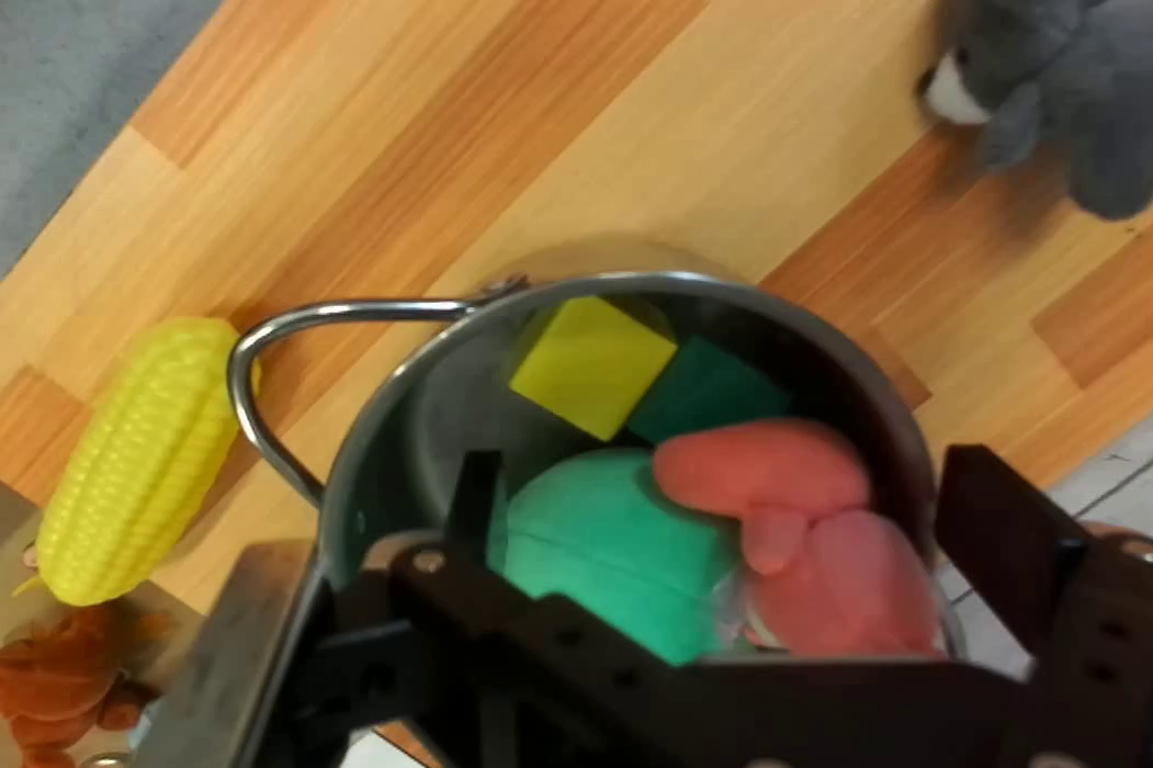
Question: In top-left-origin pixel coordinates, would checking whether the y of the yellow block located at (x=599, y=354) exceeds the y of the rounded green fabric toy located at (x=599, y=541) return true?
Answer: no

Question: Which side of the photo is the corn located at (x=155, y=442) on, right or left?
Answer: left

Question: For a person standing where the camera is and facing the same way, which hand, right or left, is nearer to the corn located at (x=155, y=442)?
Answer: left

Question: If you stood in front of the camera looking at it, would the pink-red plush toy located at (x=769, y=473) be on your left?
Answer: yes

